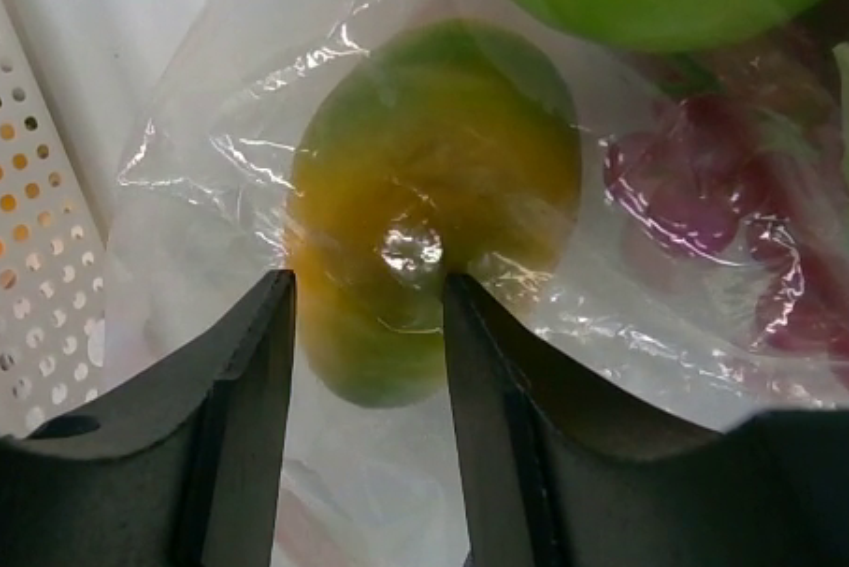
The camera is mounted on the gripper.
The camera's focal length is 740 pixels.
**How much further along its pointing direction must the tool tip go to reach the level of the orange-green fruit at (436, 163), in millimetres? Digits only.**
23

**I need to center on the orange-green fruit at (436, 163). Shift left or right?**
right

